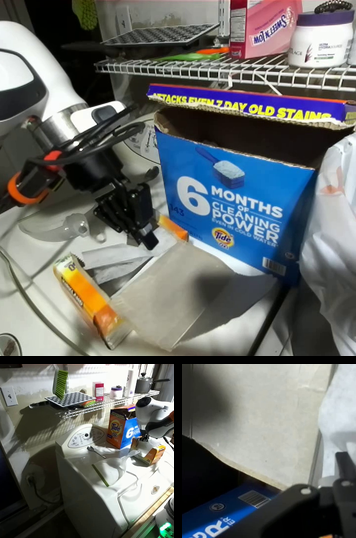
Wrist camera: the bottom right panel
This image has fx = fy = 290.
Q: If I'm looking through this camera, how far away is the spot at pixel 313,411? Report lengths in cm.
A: 17.4cm
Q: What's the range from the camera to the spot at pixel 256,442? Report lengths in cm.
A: 21.3cm
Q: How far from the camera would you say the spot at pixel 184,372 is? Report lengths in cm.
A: 22.2cm
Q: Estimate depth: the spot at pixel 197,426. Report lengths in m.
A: 0.244m
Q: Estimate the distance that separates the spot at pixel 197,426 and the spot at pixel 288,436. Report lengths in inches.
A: 3.5in
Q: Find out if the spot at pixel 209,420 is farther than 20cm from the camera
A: yes
